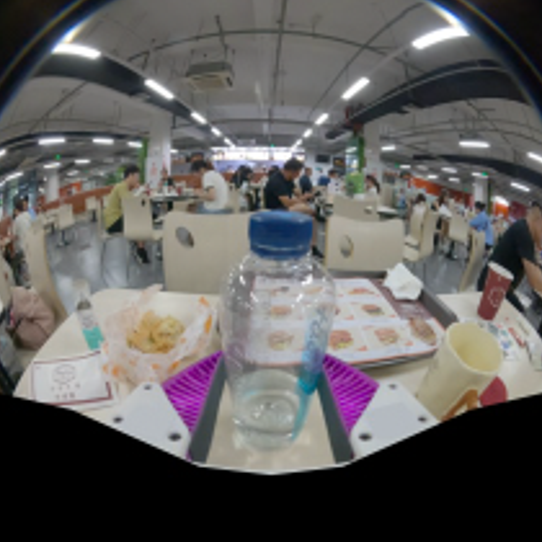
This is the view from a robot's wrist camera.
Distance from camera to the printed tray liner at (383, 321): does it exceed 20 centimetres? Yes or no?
Yes.
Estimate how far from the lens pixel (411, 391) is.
~21.6 centimetres.
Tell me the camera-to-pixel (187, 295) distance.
~42.8 centimetres.
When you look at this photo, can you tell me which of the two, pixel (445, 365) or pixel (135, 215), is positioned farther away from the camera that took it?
Pixel (135, 215).
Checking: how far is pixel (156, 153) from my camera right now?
~521.0 centimetres.
